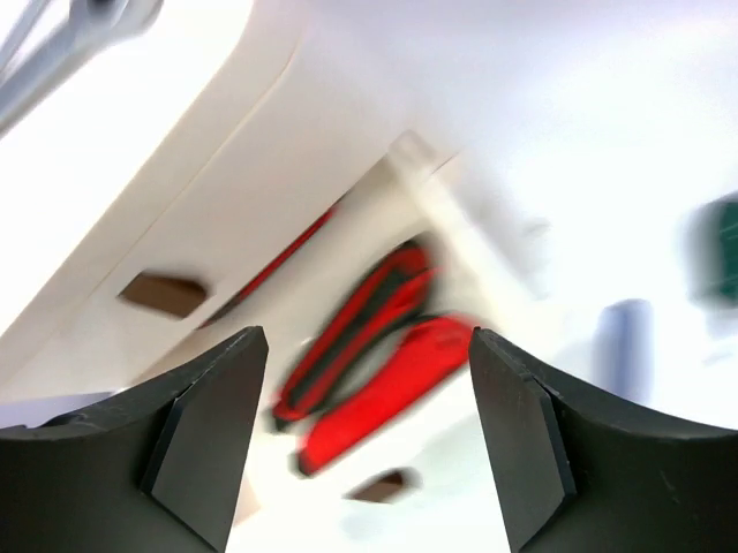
Question: Along the viewing direction, how far away is the spot at (x=650, y=189)? Answer in mm.
Answer: 295

Question: At what distance from the camera does the spot at (x=393, y=174) appear? Answer in mm.
Answer: 268

Question: Between the spot at (x=281, y=372) and the spot at (x=69, y=270), which is further from where the shot was taken?
Answer: spot at (x=281, y=372)

Question: Distance of the spot at (x=144, y=348) from the lens? Answer in mm.
Answer: 270

Question: Tell me how far into the scene the spot at (x=315, y=530) sits, measured from the camera. Answer in mm.
Answer: 387

Question: Give me the depth of the spot at (x=424, y=457). Answer in mm.
Answer: 348

Question: What is the distance between the spot at (x=650, y=189) and the spot at (x=69, y=270), measured point to point? Answer in mm.
Answer: 332

